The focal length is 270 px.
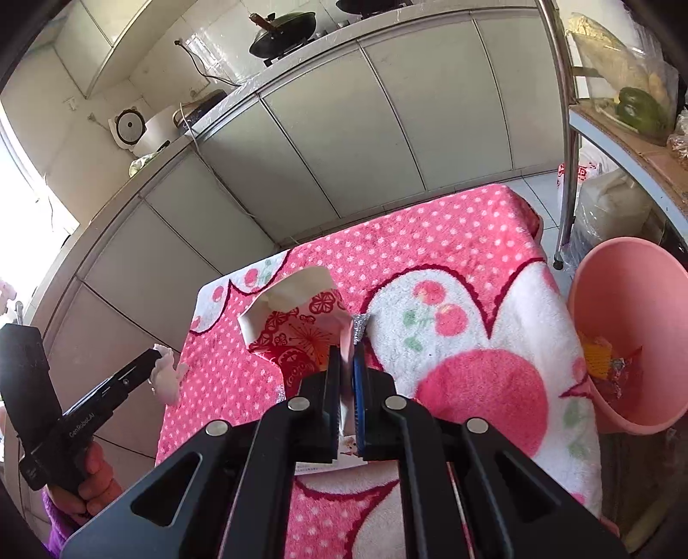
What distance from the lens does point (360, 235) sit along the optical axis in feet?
1.063

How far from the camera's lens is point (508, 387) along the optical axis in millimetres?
159

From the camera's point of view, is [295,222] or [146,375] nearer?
[146,375]

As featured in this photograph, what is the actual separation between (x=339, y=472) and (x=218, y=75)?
1758 mm

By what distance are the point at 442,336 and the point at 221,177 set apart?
1133 mm

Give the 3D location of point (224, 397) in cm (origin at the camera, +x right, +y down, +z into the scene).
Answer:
(-15.1, 14.1, 28.5)

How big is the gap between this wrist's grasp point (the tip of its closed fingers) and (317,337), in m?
0.027

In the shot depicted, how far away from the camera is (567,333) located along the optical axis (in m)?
0.145

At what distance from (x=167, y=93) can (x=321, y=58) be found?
48.94 inches

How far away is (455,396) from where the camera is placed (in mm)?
178

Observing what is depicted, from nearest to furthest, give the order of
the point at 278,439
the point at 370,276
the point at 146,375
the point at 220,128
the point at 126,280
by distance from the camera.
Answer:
the point at 278,439, the point at 146,375, the point at 370,276, the point at 126,280, the point at 220,128

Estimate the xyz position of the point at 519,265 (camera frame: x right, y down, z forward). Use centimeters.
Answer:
(15.5, -1.6, 19.9)

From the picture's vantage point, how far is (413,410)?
0.076 m

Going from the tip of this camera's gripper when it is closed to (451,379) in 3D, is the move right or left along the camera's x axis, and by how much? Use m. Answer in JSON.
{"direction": "right", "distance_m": 0.083}

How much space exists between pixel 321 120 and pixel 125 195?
2.342 feet

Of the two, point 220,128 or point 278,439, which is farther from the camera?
point 220,128

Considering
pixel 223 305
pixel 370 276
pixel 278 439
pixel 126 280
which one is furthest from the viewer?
pixel 126 280

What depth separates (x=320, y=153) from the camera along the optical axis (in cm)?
91.9

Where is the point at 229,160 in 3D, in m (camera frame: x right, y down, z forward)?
(-0.479, -0.514, 0.945)

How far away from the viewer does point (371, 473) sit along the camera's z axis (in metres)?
0.168

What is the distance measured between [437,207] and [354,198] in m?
0.838

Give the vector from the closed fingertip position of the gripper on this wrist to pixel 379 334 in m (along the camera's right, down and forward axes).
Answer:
(0.032, 0.011, 0.116)

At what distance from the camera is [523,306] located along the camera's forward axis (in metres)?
0.184

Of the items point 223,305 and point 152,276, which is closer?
point 223,305

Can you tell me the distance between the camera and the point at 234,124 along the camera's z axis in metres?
0.815

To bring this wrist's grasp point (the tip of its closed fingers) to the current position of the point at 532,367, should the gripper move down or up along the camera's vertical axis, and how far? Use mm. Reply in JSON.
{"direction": "down", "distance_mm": 27}

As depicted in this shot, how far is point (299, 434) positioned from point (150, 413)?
797 millimetres
